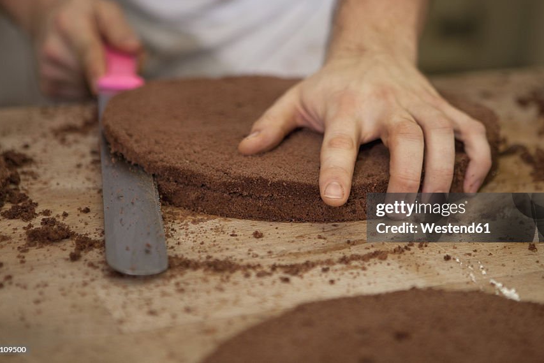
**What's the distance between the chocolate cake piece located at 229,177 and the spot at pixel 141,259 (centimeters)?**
Best guess: 10.3cm.

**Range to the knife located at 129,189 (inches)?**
Around 27.4in.

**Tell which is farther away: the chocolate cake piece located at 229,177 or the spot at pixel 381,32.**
Looks like the spot at pixel 381,32.

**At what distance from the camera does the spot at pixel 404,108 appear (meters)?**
The spot at pixel 404,108 sits about 0.735m away.

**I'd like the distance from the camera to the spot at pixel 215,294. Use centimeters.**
Approximately 61.7cm.

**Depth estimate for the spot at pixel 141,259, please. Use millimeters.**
Its depth is about 623mm.

